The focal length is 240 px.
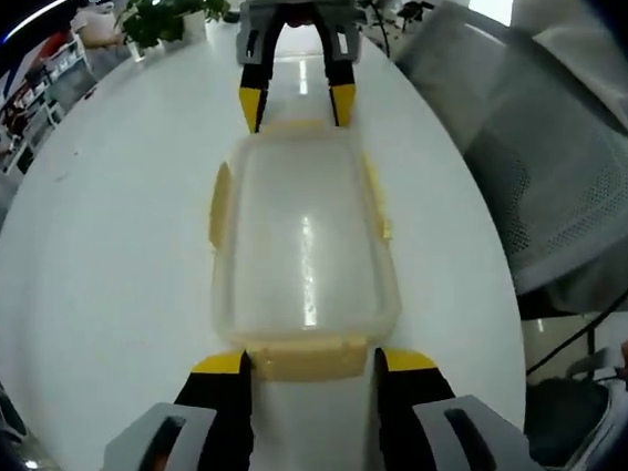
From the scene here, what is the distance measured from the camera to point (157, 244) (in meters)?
0.159

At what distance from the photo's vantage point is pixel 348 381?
0.115 meters

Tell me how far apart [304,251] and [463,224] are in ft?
0.430

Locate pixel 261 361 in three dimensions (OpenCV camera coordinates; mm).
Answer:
(-27, 66, 108)

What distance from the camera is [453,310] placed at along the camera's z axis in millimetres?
133

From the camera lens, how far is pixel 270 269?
149mm

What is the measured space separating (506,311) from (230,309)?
0.202 metres

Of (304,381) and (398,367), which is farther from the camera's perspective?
(304,381)

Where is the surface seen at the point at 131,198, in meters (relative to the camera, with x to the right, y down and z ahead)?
(-0.185, -0.039, 0.184)

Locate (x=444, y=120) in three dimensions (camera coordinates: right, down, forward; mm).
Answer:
(188, -168, 273)

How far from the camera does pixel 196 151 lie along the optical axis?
0.208 m

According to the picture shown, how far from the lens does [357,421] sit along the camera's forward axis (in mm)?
104

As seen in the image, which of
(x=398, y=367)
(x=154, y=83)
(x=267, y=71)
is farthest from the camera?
(x=154, y=83)

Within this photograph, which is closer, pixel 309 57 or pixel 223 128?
pixel 223 128

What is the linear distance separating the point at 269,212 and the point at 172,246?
0.268 ft

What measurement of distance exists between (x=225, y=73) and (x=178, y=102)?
9.7cm

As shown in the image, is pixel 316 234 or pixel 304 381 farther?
pixel 316 234

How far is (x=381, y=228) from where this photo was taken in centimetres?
15.8

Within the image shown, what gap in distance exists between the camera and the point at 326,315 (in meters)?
0.135

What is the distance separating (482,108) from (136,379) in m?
0.444

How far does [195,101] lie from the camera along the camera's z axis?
0.264m

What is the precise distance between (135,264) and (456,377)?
25.3 centimetres

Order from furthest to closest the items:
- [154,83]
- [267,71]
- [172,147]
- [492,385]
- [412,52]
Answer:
[154,83] → [412,52] → [172,147] → [267,71] → [492,385]
